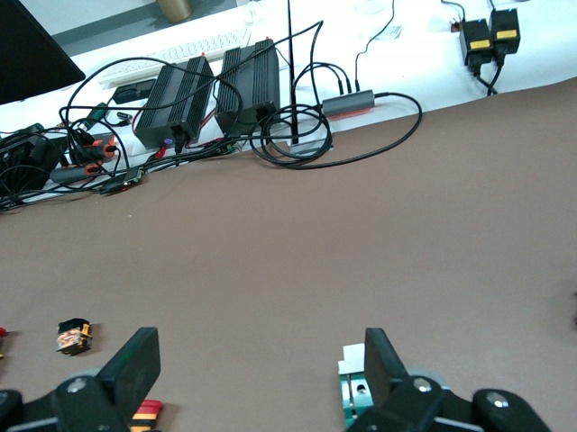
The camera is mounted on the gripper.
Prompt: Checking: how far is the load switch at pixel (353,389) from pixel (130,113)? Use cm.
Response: 82.1 cm.

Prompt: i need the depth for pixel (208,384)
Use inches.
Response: 16.8 in.

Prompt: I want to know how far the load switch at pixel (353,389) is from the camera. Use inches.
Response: 13.5 in.

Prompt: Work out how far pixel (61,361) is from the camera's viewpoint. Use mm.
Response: 500 mm.

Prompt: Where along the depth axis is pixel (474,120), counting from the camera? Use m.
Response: 0.562 m.

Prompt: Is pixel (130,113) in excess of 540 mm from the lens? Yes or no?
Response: Yes.

